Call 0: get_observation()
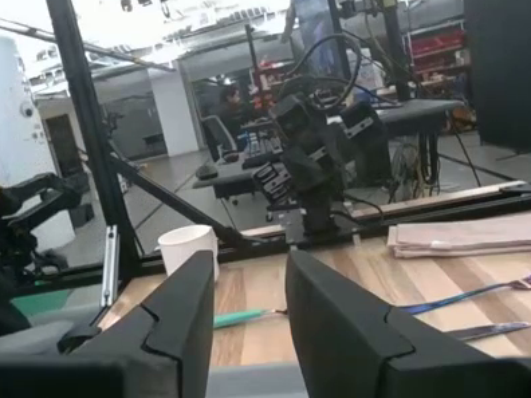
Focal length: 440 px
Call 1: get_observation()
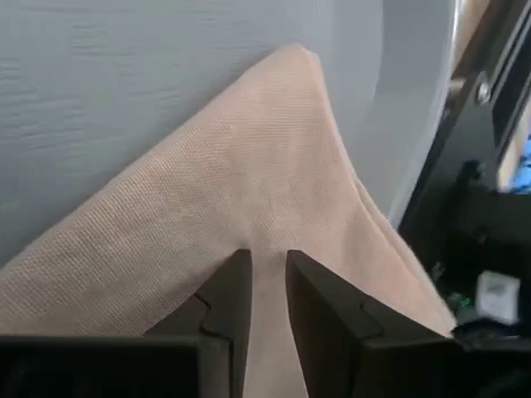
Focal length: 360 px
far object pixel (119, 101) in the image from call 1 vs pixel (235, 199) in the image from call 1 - pixel (235, 199) in the image from call 1
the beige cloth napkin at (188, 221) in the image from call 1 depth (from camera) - 0.3 ft
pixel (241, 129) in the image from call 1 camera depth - 0.3 ft
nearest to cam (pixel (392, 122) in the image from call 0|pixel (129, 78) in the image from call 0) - pixel (392, 122) in the image from call 0
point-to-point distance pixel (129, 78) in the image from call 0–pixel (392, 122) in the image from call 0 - 12.5 ft
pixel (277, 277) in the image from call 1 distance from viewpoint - 0.4 ft
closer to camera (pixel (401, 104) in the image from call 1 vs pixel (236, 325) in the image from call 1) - pixel (236, 325) in the image from call 1
